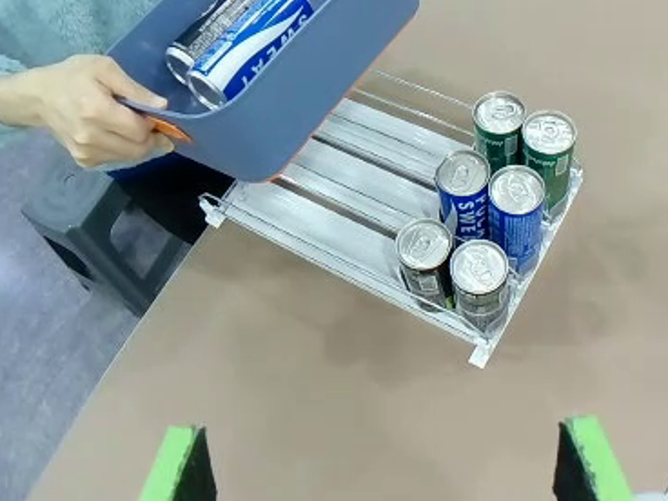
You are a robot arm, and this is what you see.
<question>Does the blue can @ [518, 189] have to move left or right to be centred horizontally in the picture?</question>
<answer>Left.</answer>
<question>If the dark can @ [422, 242] marks the destination, how far should the blue can @ [518, 189] travel left/right, up/down and forward/back as the camera sees it? Answer in mm. Roughly is fine.</question>
<answer>86 mm left, 47 mm down, 10 mm forward.</answer>
<question>Is the width of the dark can @ [422, 242] under 30 mm? Return a boolean.</question>
<answer>False</answer>
